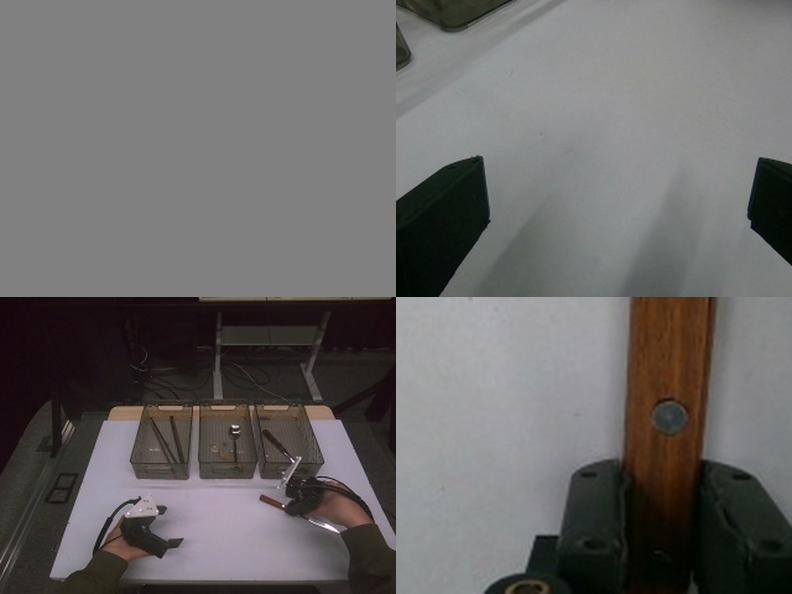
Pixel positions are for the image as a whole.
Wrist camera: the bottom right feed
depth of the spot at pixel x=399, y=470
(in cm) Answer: 10.4 centimetres
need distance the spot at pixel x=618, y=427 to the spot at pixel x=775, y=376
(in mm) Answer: 33 millimetres
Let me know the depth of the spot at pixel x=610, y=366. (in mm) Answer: 102 millimetres
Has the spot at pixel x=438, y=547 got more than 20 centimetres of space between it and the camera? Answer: No
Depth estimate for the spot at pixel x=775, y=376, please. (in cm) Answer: 10.4 centimetres
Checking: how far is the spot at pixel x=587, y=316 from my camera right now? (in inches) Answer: 4.0 inches
